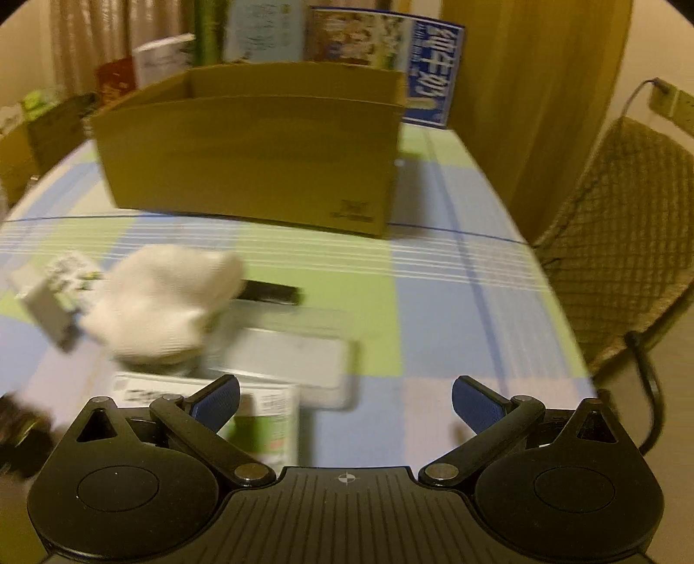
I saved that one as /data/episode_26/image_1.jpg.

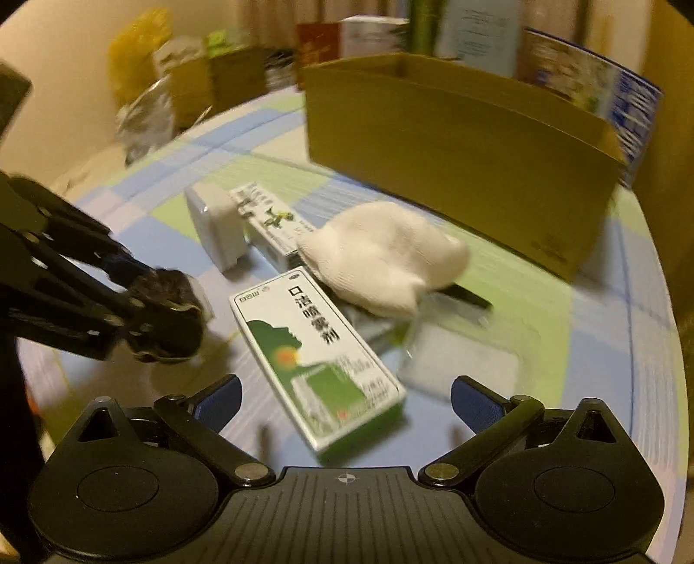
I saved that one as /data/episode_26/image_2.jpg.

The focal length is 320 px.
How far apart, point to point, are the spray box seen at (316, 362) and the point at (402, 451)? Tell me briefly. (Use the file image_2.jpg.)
Somewhere around 7.2 cm.
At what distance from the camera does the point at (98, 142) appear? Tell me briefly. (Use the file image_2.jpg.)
The camera is 120.0 cm from the point at (98, 142).
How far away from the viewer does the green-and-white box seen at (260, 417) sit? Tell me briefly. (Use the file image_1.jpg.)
15.5 cm from the camera.
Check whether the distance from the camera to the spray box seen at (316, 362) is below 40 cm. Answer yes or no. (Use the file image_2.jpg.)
Yes.
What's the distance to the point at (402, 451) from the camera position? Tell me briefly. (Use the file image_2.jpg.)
Looks like 17.1 cm.
